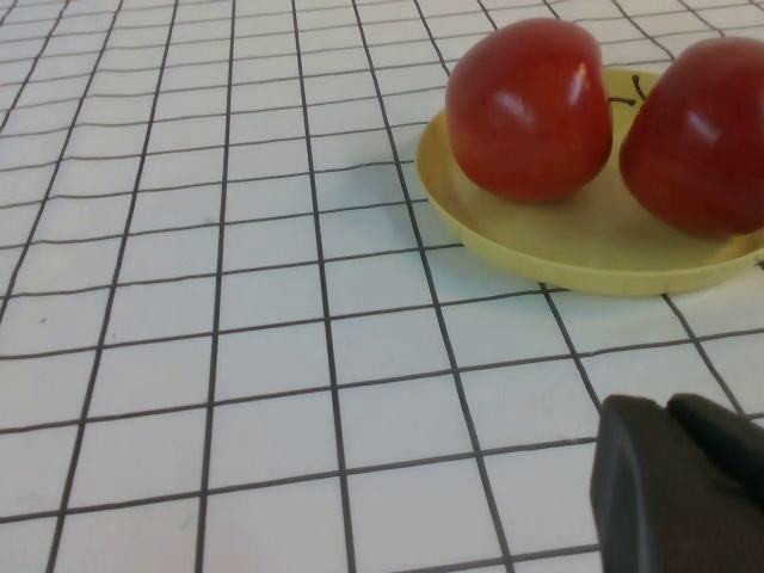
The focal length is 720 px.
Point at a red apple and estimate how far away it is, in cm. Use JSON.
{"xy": [694, 146], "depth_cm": 29.2}
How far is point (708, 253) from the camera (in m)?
0.32
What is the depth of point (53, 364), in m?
0.30
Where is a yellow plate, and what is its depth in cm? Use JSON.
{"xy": [595, 241], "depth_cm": 33.4}
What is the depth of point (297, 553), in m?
0.23
